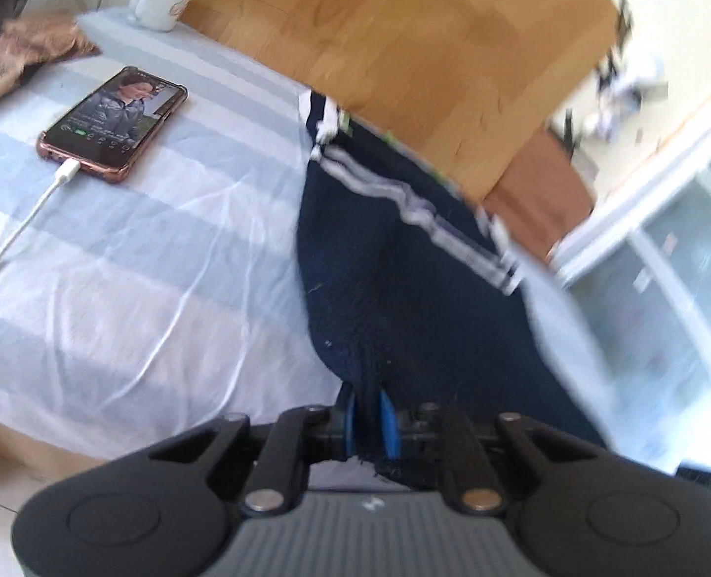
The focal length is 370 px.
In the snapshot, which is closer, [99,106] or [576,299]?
[99,106]

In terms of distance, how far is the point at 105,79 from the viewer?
0.24 m

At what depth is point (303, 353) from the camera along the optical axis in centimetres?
21.9

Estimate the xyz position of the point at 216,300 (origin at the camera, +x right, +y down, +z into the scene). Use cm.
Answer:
(-8.1, 0.6, 20.0)

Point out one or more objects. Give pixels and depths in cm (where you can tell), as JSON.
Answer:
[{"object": "wooden headboard", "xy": [413, 49], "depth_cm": 53.8}, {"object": "phone", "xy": [114, 123], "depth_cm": 20.7}, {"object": "white cable", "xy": [13, 232]}, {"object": "blue-and-white striped bed sheet", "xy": [156, 261], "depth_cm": 18.8}, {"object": "navy knit garment", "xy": [413, 281]}, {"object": "brown packet", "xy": [13, 59]}]

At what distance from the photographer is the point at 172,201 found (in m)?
0.22

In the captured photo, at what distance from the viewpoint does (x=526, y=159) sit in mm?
682

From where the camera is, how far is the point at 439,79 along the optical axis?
22.75 inches

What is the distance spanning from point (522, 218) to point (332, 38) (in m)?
0.57

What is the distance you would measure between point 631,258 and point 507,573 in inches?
38.34

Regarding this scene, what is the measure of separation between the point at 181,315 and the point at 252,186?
0.14 metres

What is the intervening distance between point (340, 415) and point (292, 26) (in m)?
0.64

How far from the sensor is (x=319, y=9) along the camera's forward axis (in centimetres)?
48.0

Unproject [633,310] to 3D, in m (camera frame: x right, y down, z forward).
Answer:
(0.672, 0.046, 0.698)

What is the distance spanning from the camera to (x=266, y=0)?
460 mm

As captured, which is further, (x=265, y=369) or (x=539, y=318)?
(x=539, y=318)

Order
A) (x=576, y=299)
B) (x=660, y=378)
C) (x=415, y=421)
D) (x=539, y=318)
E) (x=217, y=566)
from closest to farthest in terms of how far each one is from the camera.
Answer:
1. (x=217, y=566)
2. (x=415, y=421)
3. (x=539, y=318)
4. (x=660, y=378)
5. (x=576, y=299)

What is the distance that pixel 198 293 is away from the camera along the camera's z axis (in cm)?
19.5
